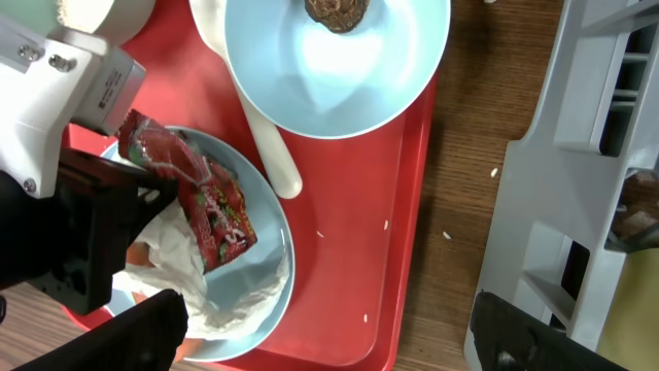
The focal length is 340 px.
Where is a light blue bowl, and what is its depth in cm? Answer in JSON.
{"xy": [331, 82], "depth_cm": 21.9}
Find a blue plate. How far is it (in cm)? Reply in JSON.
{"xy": [237, 277], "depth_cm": 26.1}
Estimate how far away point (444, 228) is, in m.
0.226
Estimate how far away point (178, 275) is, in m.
0.221
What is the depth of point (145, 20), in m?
0.233
